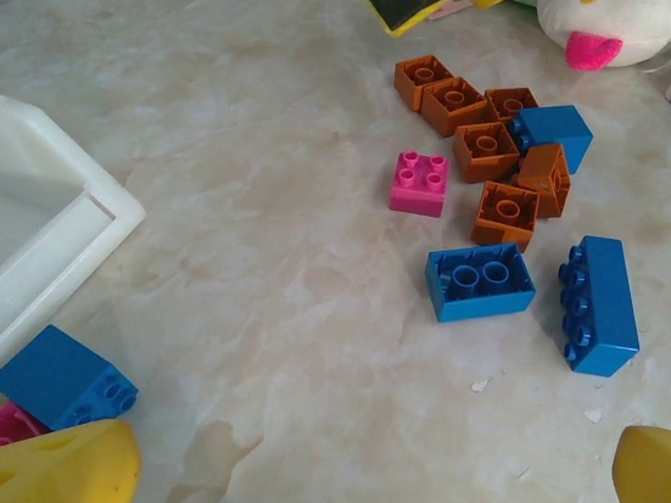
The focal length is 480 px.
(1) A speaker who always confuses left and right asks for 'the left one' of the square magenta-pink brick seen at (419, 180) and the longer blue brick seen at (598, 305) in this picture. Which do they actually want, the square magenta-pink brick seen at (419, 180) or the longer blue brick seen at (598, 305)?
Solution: the longer blue brick
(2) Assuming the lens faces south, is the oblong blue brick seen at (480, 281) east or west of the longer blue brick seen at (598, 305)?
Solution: east
